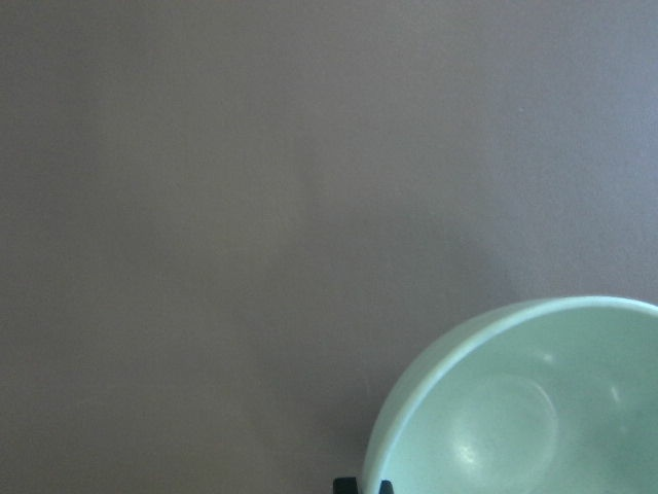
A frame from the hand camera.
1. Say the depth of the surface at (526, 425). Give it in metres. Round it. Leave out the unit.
0.20
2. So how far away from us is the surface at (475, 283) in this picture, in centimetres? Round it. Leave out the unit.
22
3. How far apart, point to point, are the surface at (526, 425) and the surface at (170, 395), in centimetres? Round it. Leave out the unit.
15
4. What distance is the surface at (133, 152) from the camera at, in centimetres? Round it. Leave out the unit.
21
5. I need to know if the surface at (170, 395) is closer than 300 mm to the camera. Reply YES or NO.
YES
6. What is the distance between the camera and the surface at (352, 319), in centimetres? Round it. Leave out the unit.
22
